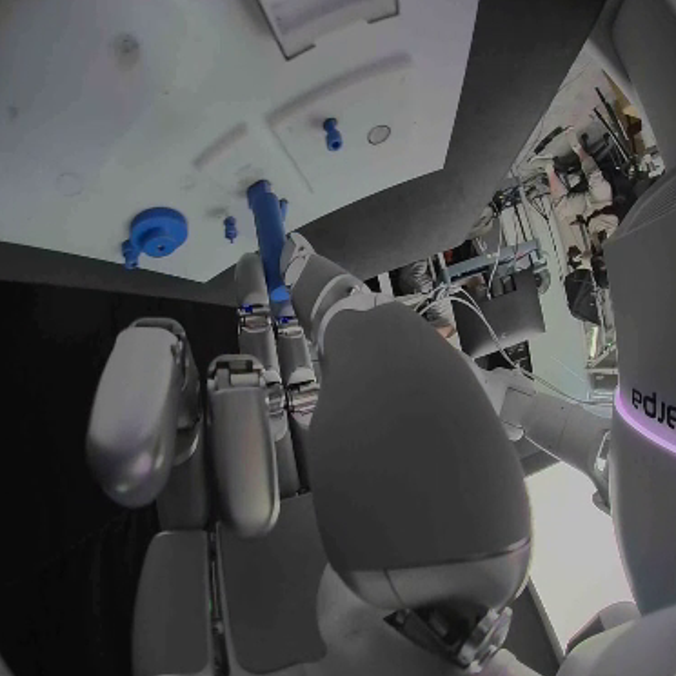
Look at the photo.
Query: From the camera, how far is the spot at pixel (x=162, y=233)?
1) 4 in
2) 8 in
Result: 2
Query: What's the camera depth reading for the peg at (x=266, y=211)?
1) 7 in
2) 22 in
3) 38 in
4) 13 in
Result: 1
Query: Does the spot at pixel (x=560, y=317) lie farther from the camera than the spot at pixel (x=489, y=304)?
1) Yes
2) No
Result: 1
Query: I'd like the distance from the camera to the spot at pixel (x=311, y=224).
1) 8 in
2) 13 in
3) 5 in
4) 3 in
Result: 2
